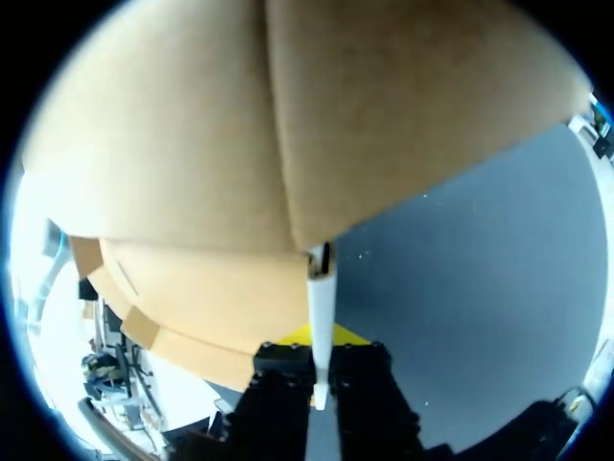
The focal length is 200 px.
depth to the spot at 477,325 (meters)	0.14
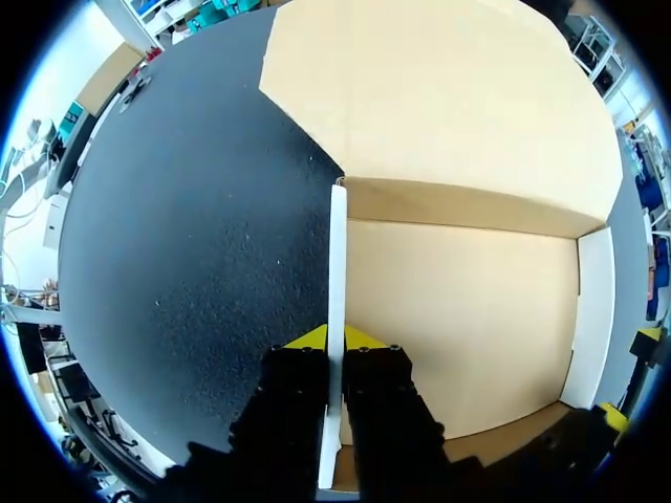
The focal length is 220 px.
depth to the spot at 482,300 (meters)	0.10
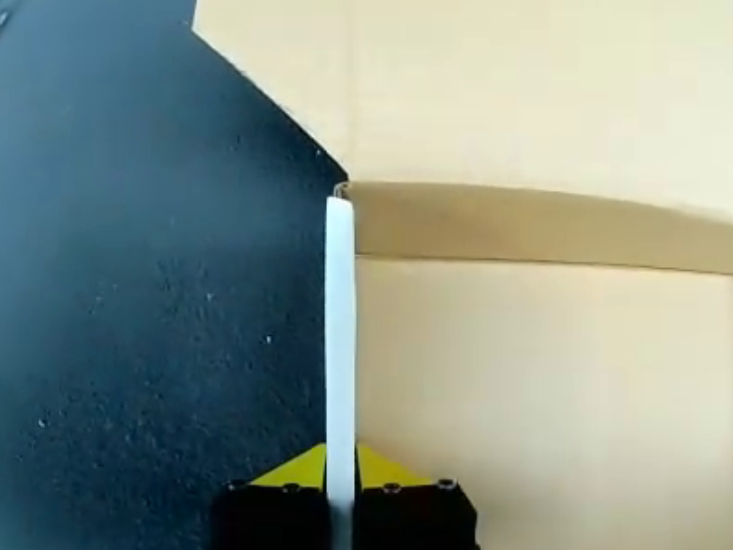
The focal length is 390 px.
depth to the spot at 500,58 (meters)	0.07
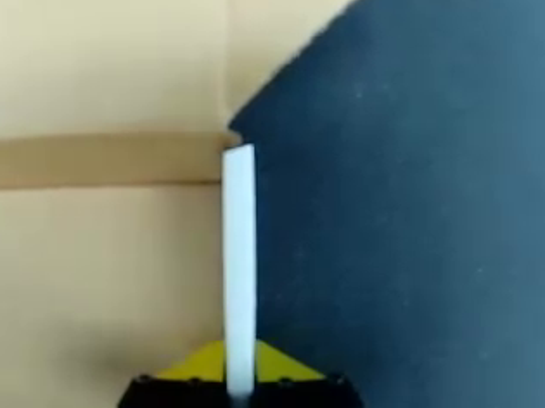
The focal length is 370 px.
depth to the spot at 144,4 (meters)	0.11
